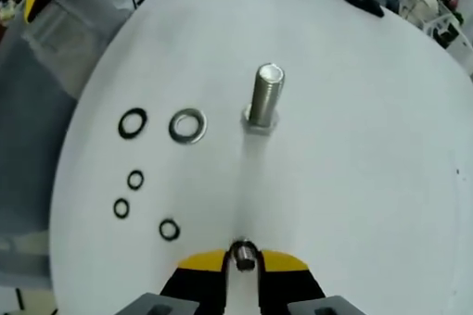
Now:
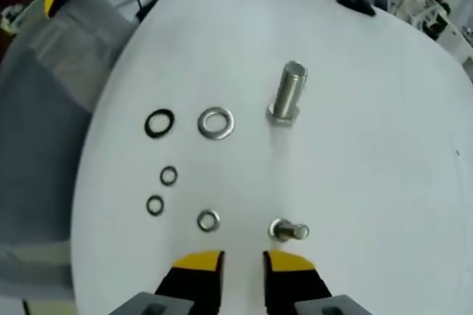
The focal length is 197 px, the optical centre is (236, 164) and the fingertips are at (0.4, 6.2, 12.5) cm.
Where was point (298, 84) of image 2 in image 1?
[273, 91]
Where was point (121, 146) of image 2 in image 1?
[95, 145]
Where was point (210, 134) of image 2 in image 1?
[181, 138]
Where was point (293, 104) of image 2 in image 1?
[270, 111]
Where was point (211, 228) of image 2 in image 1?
[172, 236]
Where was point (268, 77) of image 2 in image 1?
[251, 78]
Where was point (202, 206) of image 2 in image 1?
[165, 213]
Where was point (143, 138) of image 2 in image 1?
[115, 138]
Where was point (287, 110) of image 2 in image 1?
[263, 117]
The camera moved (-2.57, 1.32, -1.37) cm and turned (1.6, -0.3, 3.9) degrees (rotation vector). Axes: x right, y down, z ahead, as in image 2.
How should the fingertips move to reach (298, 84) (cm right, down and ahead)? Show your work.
Match in image 1: (273, 91)
Lens distortion: too large to triangulate
Estimated depth ~ 13.6 cm
Right of the camera ~ 4.7 cm
Down from the camera ~ -6.1 cm
Offset = (right, down, depth) - fingertips = (4.7, -6.1, 13.6) - (0.4, 6.2, 12.5) = (4.3, -12.3, 1.1) cm
Between the fingers? no
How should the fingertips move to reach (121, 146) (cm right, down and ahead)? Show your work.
Match in image 1: (95, 145)
Lens distortion: too large to triangulate
Estimated depth ~ 18.2 cm
Right of the camera ~ -12.2 cm
Down from the camera ~ -1.9 cm
Offset = (right, down, depth) - fingertips = (-12.2, -1.9, 18.2) - (0.4, 6.2, 12.5) = (-12.6, -8.1, 5.7) cm
Between the fingers? no
